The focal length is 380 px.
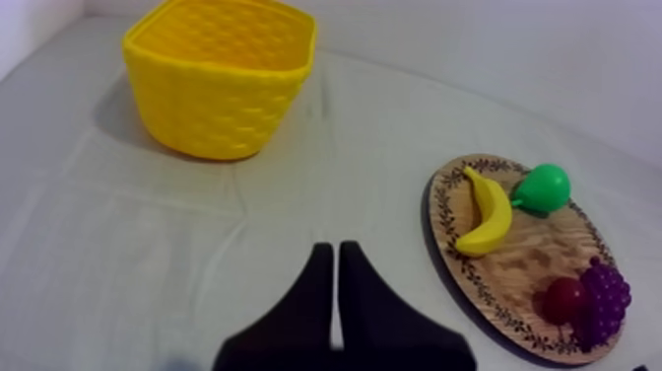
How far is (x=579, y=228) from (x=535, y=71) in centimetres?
38.4

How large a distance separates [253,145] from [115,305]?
0.22 meters

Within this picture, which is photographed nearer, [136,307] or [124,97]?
[136,307]

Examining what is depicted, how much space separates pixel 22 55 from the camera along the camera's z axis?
43.6cm

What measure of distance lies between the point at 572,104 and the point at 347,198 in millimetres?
673

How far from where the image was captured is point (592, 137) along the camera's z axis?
0.80 m

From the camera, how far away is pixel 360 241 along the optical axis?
14.91 inches

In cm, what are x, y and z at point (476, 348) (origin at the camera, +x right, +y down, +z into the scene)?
(13.3, 14.6, 30.8)

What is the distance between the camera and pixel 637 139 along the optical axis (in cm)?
79.1

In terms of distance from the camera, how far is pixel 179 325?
10.40 inches

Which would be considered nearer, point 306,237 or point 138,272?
point 138,272

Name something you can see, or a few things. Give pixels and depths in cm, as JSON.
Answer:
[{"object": "pear", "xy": [542, 187], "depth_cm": 46.4}, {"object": "basket", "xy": [222, 78], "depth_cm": 32.2}]

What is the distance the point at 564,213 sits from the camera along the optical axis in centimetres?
50.5

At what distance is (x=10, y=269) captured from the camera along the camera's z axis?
242 millimetres

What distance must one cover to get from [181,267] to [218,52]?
0.33 meters

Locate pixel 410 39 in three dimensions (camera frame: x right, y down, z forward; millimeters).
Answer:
(152, -282, 678)

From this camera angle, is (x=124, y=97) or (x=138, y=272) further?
(x=124, y=97)

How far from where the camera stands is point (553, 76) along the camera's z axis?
0.71 meters
